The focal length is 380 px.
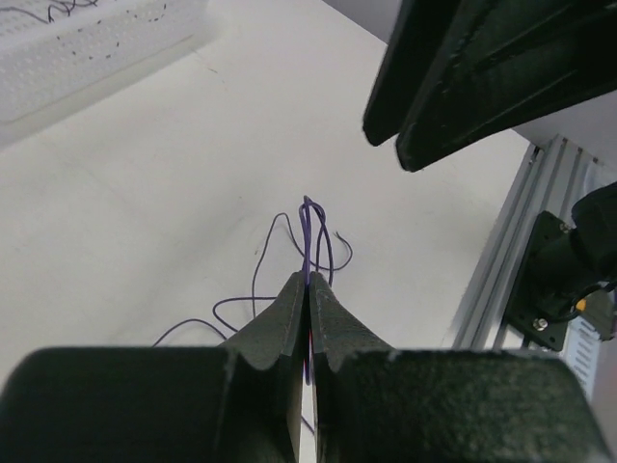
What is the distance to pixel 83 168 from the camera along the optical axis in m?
0.376

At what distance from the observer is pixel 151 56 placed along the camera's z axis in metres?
0.473

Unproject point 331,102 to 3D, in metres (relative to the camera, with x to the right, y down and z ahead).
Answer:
(0.028, -0.189, 0.530)

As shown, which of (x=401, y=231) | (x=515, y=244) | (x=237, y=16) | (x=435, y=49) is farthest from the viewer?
(x=237, y=16)

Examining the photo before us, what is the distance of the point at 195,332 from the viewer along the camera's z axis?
0.327 m

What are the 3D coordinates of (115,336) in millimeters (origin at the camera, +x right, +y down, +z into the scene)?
(-161, 81, 308)

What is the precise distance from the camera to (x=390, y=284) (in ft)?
1.338

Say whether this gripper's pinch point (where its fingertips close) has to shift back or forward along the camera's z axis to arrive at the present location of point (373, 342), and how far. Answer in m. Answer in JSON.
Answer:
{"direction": "back", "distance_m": 0.069}

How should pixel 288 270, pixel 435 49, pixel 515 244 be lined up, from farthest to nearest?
pixel 515 244 > pixel 288 270 > pixel 435 49

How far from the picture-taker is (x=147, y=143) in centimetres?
41.1

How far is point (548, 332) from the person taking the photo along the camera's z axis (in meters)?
0.422

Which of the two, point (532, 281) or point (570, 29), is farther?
point (532, 281)

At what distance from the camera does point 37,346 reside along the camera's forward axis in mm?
290

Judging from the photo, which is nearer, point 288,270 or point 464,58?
point 464,58

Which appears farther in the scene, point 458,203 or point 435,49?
point 458,203

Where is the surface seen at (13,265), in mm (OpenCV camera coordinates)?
(-250, 24, 313)

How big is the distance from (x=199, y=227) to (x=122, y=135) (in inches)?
5.48

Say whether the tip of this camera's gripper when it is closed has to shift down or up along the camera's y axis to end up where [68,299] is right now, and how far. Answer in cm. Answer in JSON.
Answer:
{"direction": "down", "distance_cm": 3.4}

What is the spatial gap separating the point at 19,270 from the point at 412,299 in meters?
0.366

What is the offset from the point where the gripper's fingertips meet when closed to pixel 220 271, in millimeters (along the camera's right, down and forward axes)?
(-85, 15, 212)

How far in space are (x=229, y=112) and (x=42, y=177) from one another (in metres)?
0.214

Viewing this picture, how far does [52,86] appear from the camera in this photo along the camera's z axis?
1.224 feet

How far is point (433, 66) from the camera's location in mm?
121

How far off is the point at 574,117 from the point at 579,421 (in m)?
0.750

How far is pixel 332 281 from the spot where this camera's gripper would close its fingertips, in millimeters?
241

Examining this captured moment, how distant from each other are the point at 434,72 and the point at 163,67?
45.2 cm

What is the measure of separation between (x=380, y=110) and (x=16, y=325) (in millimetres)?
319
